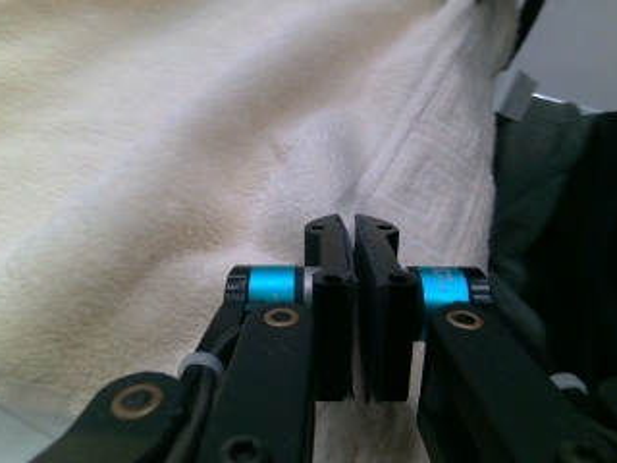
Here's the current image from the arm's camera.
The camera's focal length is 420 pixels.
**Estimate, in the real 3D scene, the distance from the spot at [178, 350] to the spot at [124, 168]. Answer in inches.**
3.1 in

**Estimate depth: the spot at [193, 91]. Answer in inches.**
7.5 in

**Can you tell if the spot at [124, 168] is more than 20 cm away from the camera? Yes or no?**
no

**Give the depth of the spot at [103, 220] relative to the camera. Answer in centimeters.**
13.3 cm

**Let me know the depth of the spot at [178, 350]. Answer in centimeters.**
11.1 cm

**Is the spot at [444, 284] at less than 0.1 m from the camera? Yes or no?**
yes

